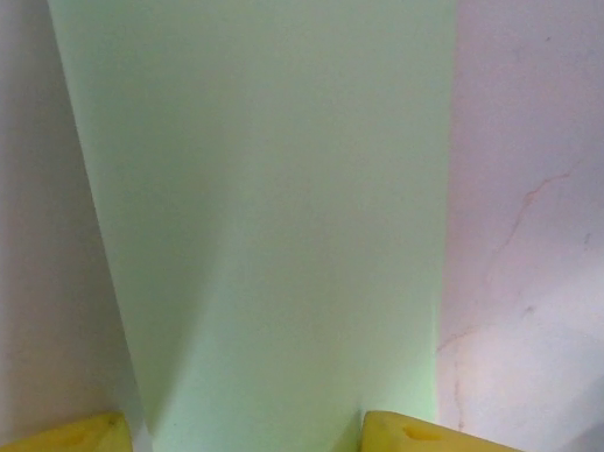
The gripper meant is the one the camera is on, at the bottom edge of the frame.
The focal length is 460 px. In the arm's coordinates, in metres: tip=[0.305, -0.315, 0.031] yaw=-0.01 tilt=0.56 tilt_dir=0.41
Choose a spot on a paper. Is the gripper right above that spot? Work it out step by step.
Paper: at (273, 218)
Going straight down, the gripper lands at: (222, 412)
Offset right in the picture ≈ 0.014 m
Offset up in the picture ≈ 0.043 m
Picture right, in the arm's axes = (cos(yaw), sin(yaw)) = (cos(-0.01), sin(-0.01)) = (1.000, -0.010)
Picture up, in the arm's axes = (-sin(yaw), cos(yaw)) = (0.010, 1.000)
Move = offset right · picture right + offset up · picture up = 0.014 · (1.000, -0.010) + 0.043 · (0.010, 1.000) = (0.014, 0.043) m
Target = tip + move = (0.305, -0.315) + (0.014, 0.043) = (0.319, -0.272) m
Length of the move = √(0.014² + 0.043²) = 0.045 m
Lined up (within 0.02 m)? 0.045 ≥ 0.02, so no
